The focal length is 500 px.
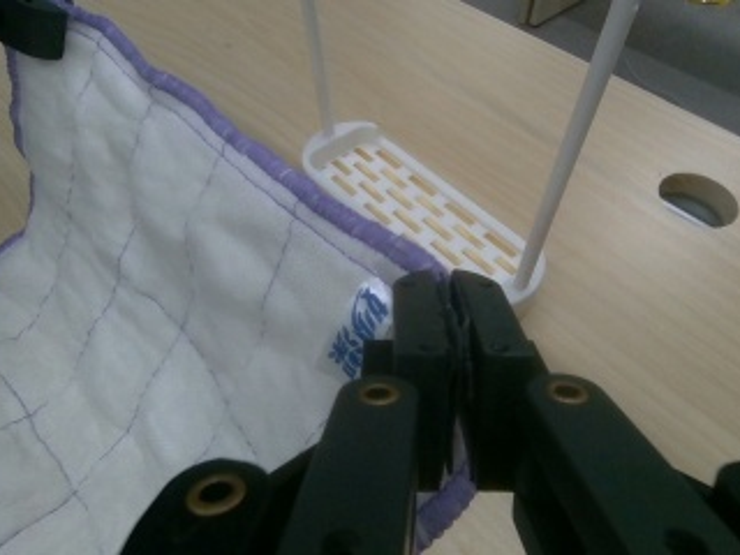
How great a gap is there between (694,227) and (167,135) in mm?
297

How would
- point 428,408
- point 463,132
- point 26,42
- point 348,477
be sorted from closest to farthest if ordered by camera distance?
point 348,477 < point 428,408 < point 26,42 < point 463,132

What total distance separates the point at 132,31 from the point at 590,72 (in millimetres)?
424

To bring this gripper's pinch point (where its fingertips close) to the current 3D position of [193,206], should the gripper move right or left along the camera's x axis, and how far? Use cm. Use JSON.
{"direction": "left", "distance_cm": 8.0}

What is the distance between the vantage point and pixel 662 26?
1.606m

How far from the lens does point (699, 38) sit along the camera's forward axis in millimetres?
1568

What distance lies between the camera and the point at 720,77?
4.731 ft

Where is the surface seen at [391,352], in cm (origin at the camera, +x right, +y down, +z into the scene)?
(0.4, 1.3, 8.5)

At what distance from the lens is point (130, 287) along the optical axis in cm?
23.1

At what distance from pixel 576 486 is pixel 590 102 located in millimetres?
145

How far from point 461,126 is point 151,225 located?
9.23 inches

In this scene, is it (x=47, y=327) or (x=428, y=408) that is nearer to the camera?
(x=428, y=408)

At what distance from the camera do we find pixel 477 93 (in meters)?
0.383

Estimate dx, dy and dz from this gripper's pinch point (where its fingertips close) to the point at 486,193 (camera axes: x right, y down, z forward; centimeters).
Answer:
(6.1, -6.1, 20.8)

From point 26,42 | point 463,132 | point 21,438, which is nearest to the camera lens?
point 26,42

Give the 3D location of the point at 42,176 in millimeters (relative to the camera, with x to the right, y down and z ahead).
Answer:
(-155, -48, 245)

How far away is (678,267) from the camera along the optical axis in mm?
282

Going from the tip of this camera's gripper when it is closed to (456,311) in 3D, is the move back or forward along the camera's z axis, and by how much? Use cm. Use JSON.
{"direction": "back", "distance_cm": 1.8}

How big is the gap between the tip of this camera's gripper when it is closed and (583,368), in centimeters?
16.8

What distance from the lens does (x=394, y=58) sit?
0.412 meters

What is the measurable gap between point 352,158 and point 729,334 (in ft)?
0.779

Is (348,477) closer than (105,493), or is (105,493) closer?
(348,477)

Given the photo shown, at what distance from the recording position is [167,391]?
219mm

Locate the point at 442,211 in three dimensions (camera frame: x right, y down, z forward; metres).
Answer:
(0.043, -0.039, 0.295)

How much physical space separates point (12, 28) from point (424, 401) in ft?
0.742

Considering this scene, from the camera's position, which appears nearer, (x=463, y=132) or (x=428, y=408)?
(x=428, y=408)

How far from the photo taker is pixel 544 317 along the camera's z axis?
0.264m
